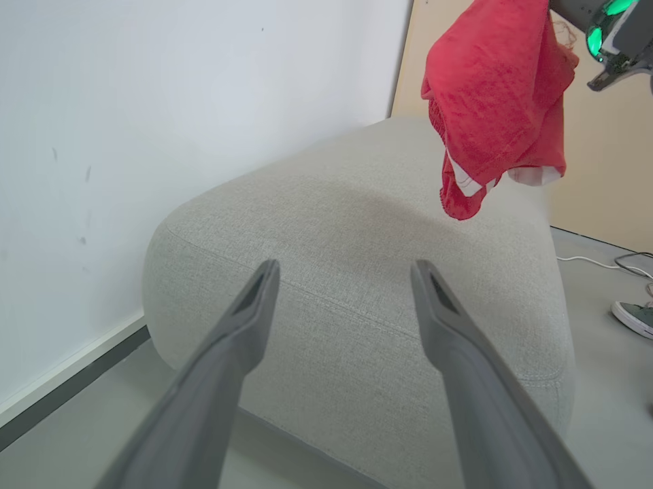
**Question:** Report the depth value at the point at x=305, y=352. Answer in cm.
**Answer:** Roughly 36.0 centimeters.

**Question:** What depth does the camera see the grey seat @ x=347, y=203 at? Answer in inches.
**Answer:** Close to 18.3 inches.

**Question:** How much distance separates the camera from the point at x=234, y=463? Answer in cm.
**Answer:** Looks like 49.2 centimeters.

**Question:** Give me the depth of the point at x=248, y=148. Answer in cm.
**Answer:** I'd estimate 72.4 centimeters.

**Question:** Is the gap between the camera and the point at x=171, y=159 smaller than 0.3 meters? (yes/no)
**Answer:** no

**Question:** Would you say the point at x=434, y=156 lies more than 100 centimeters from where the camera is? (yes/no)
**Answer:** no

